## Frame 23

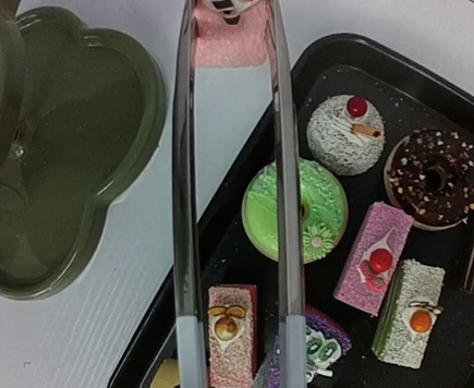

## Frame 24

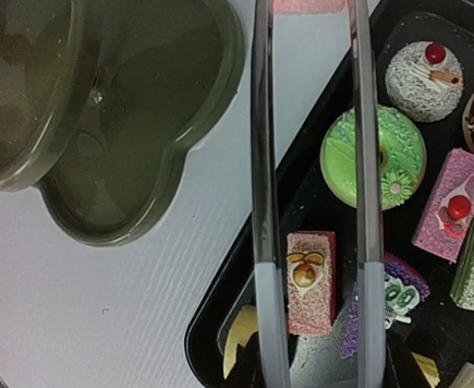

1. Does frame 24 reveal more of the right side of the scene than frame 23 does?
no
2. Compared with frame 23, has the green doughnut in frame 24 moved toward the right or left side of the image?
right
